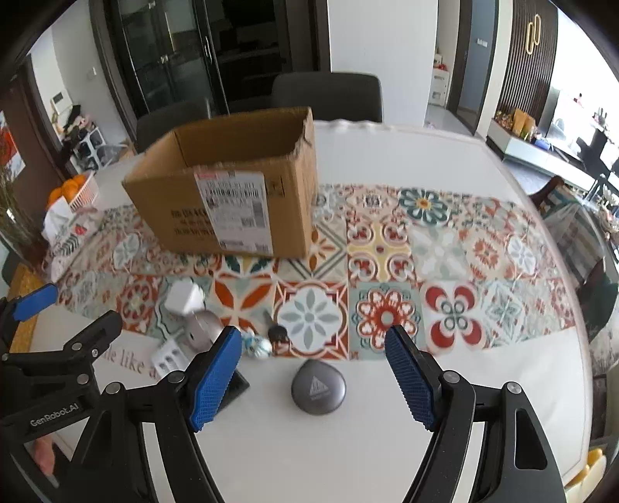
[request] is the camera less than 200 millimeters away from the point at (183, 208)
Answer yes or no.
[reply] no
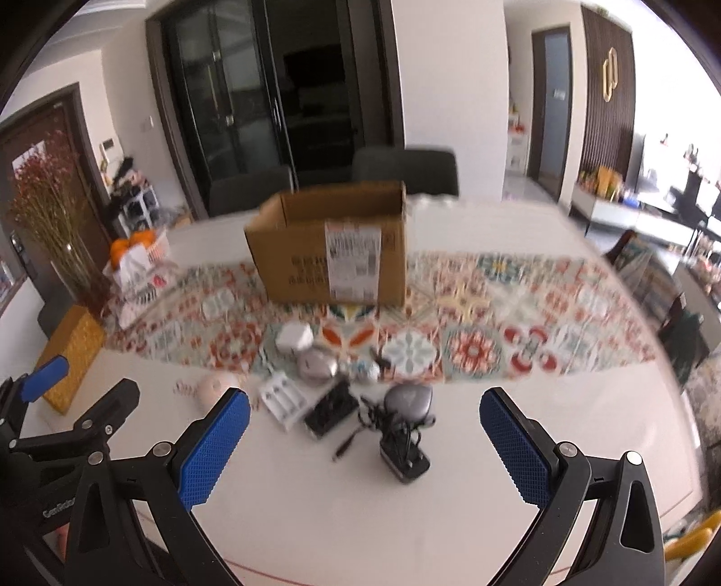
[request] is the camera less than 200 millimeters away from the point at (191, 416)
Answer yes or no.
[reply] no
